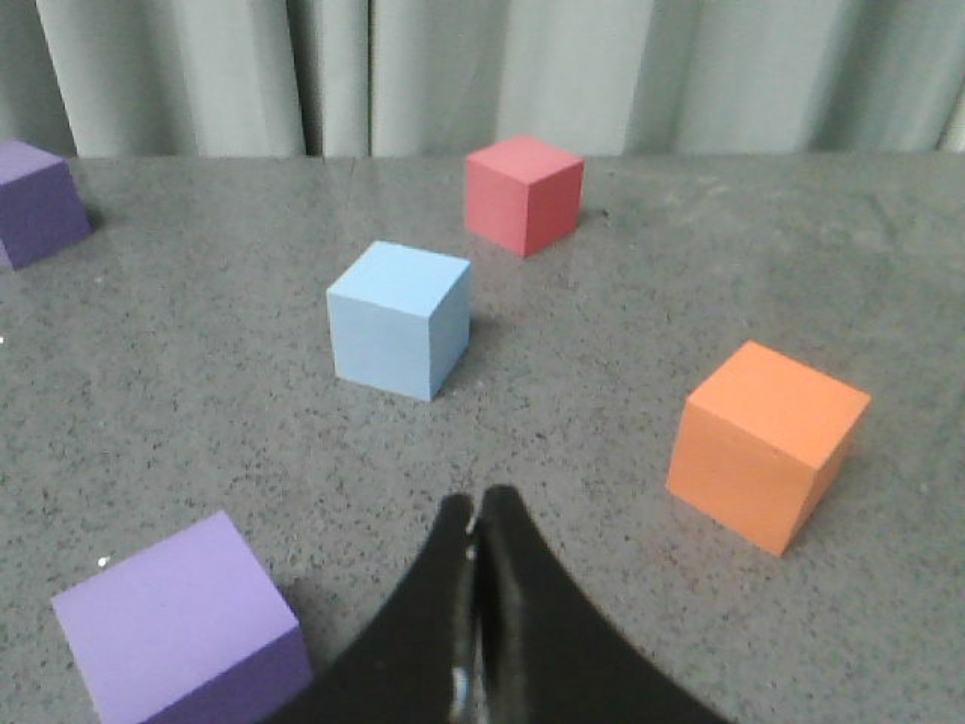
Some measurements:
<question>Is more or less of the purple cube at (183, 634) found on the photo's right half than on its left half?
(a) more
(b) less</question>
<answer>(b) less</answer>
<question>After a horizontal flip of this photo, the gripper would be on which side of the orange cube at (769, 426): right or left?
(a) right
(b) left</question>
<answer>(a) right</answer>
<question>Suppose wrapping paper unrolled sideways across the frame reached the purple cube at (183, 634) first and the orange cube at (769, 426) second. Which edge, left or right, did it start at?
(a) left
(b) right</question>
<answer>(a) left</answer>
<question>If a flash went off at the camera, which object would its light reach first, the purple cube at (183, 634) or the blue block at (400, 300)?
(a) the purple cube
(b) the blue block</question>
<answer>(a) the purple cube</answer>
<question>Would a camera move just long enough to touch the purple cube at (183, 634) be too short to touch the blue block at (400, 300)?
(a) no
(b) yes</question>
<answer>(b) yes</answer>
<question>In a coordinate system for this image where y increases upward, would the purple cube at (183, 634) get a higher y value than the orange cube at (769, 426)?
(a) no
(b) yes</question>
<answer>(a) no</answer>
